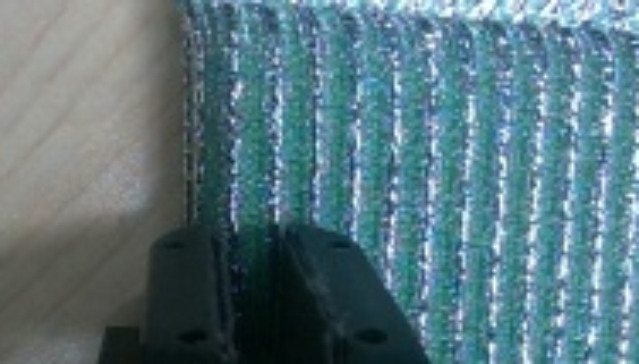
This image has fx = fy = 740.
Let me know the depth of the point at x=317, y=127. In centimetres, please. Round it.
roughly 11cm
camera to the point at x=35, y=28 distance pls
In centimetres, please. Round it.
roughly 11cm
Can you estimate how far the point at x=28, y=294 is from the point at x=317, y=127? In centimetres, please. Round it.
roughly 5cm
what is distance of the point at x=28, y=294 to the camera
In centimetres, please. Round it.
roughly 10cm
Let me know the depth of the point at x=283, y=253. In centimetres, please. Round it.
roughly 10cm
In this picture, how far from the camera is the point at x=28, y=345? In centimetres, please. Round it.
roughly 10cm
